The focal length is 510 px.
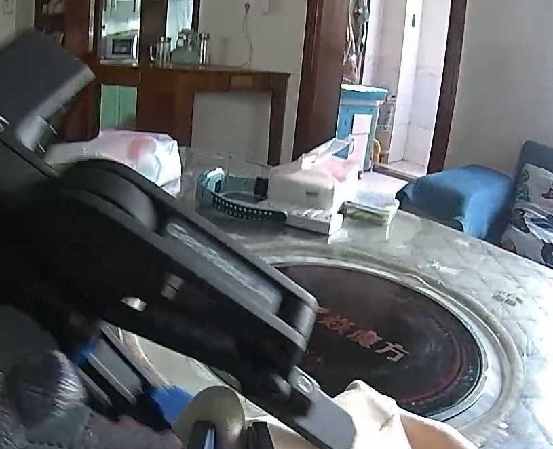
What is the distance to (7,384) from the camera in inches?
4.83

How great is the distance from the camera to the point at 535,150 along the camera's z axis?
6.196 feet

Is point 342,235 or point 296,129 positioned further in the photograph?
point 296,129

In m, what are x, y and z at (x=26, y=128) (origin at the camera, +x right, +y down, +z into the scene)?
(-0.076, -0.032, 0.141)

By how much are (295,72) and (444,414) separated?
255.2 centimetres

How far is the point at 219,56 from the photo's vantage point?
2939mm

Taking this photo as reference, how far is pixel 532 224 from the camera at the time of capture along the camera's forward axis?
1653 millimetres

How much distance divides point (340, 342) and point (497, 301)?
19.7cm

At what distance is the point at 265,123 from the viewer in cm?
279.3

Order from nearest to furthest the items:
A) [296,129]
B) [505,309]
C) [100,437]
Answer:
1. [100,437]
2. [505,309]
3. [296,129]

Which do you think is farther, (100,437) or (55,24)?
(55,24)

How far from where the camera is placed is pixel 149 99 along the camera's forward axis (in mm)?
2880

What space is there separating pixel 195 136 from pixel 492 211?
1768mm

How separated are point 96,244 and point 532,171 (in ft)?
6.60

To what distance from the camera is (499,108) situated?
204.8 centimetres

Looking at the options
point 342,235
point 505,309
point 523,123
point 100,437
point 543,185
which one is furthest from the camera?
point 523,123

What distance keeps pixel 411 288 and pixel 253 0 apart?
2646mm

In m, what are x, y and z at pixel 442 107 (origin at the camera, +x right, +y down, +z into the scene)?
(0.769, -0.560, 2.216)

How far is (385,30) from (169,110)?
2.46 meters

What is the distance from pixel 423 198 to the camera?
147.1cm

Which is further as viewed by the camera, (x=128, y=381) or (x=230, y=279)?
(x=128, y=381)

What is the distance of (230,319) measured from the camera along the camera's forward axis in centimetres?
13.8

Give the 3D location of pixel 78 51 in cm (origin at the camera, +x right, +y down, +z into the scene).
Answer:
(-172.8, -162.7, 414.1)
